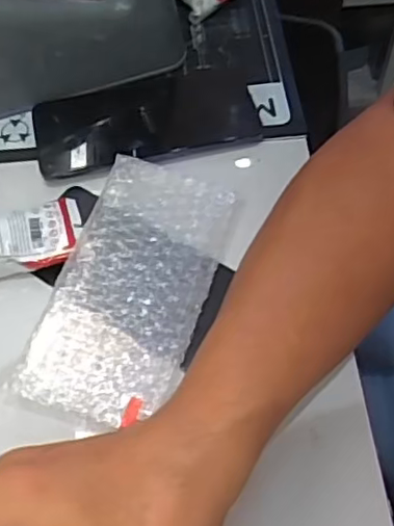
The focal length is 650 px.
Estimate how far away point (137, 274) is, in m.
0.39
